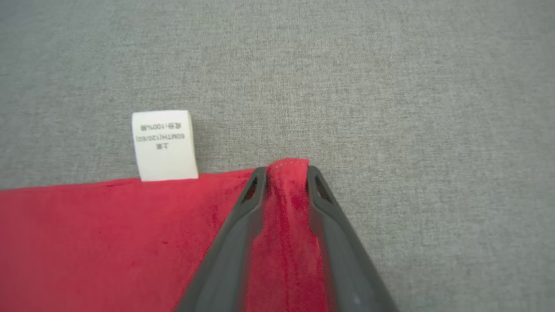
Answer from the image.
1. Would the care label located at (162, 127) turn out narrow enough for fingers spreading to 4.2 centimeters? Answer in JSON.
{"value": true}
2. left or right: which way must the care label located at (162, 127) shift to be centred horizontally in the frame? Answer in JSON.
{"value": "right"}
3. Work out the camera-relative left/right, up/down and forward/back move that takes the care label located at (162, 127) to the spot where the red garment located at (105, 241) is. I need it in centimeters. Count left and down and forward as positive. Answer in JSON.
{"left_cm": 3.0, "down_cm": 5.2, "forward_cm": 0.4}
